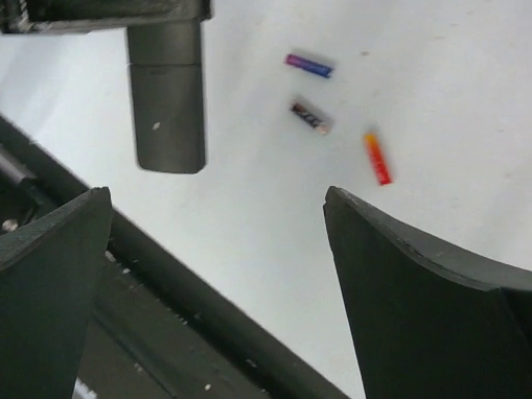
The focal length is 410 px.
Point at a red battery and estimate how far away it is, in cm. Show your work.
Location: (374, 150)
Endpoints: (368, 133), (386, 184)
Apparent size = √((386 - 368)² + (184 - 133)²) = 54 px
Real size ≈ 4.4 cm
Depth = focal length · real size / apparent size = 410 · 4.4 / 54 = 33.4 cm
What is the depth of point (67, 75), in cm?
47.4
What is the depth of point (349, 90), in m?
0.351
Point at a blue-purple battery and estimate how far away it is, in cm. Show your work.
Location: (293, 60)
Endpoints: (285, 57), (331, 73)
Apparent size = √((331 - 285)² + (73 - 57)²) = 49 px
Real size ≈ 4.3 cm
Depth = focal length · real size / apparent size = 410 · 4.3 / 49 = 36.0 cm
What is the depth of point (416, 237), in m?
0.095
